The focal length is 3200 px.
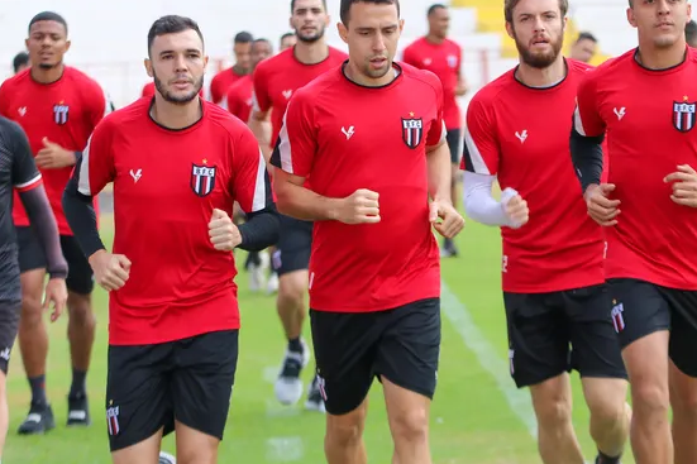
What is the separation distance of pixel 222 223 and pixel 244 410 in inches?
311

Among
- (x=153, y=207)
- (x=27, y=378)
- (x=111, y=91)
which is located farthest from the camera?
(x=111, y=91)

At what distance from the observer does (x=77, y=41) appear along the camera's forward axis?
60.2 meters

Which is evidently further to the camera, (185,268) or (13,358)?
(13,358)

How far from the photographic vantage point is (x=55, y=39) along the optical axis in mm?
17855

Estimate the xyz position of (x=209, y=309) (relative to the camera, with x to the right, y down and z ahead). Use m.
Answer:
(-0.50, 0.28, 11.41)

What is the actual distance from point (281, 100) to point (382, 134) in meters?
7.90

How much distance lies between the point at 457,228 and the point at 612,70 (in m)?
0.85

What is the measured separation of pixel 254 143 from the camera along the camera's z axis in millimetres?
11583

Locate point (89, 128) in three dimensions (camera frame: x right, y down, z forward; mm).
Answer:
(-1474, -590, 18220)

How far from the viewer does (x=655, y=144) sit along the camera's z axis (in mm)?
11715

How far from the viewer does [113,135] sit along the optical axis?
454 inches

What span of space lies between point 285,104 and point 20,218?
2.27m

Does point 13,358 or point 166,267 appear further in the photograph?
point 13,358

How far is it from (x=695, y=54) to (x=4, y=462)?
601 cm

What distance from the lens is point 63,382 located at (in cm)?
2133

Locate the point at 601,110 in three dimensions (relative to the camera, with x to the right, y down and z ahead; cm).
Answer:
(94, -45, 1190)

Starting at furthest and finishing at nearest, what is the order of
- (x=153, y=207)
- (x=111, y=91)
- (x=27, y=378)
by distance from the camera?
(x=111, y=91), (x=27, y=378), (x=153, y=207)

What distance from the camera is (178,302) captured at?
37.3 ft

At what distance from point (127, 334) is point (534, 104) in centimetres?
219

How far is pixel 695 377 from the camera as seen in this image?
12.0 metres

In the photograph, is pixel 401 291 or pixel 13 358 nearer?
pixel 401 291

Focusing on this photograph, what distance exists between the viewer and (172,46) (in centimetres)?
1118
